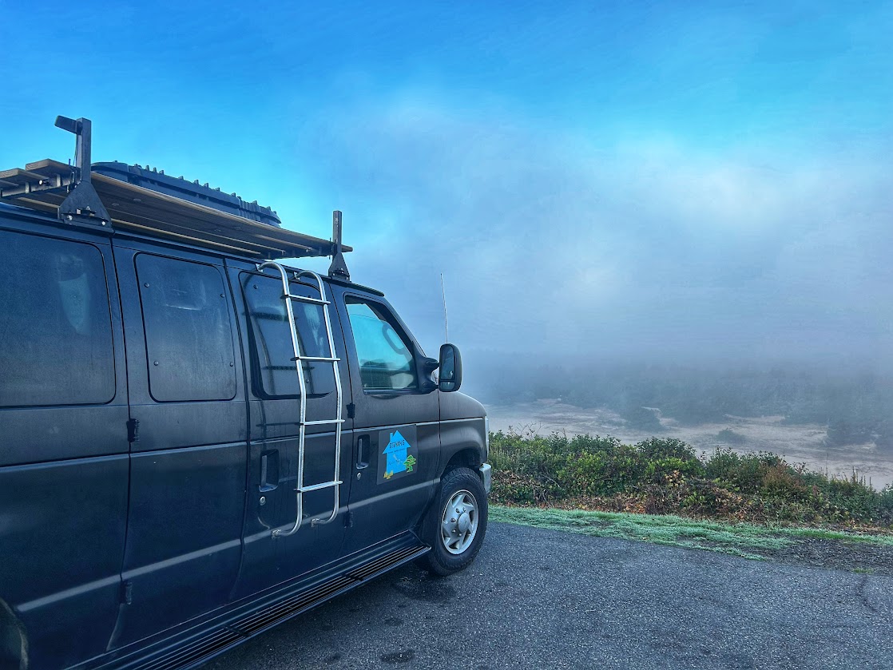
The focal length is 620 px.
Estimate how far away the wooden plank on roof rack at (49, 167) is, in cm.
294.5
